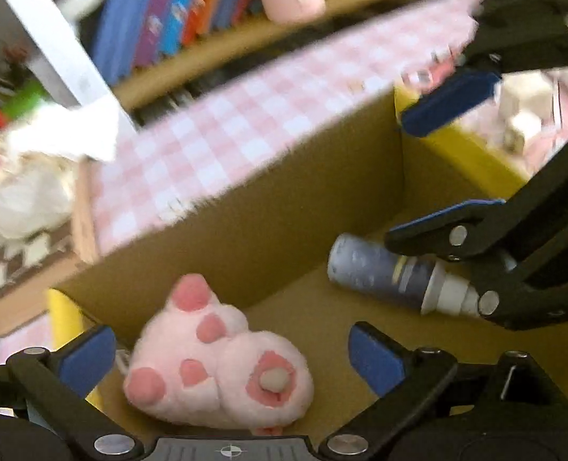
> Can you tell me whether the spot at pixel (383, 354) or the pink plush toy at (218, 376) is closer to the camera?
The spot at pixel (383, 354)
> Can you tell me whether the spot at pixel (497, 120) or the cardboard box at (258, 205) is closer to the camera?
The cardboard box at (258, 205)
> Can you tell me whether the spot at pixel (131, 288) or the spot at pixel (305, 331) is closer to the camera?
The spot at pixel (131, 288)
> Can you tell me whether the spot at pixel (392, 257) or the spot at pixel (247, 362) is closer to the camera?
The spot at pixel (247, 362)
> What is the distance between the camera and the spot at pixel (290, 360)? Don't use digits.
Twenty-one centimetres
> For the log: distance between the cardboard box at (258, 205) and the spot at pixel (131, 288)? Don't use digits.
Nine centimetres
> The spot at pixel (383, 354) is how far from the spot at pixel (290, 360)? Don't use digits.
Eleven centimetres
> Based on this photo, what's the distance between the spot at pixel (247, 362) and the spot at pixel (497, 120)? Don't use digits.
Thirty-three centimetres
